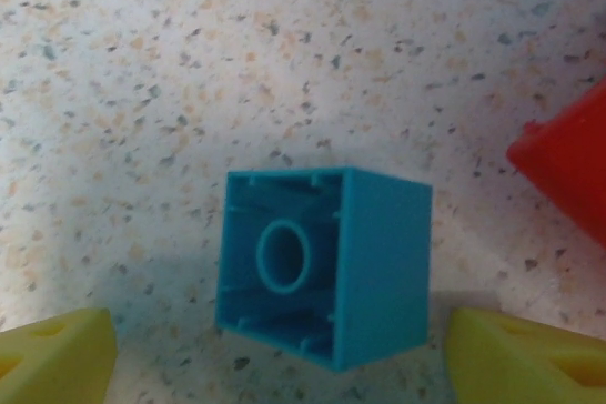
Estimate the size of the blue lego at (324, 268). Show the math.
True span ≈ 4.2 cm
Endpoints: (220, 265), (428, 271)
Apparent span = √((428 - 220)² + (271 - 265)²) = 208 px
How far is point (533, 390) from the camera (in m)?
0.06
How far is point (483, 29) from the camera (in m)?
0.10
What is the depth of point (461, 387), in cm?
8.6
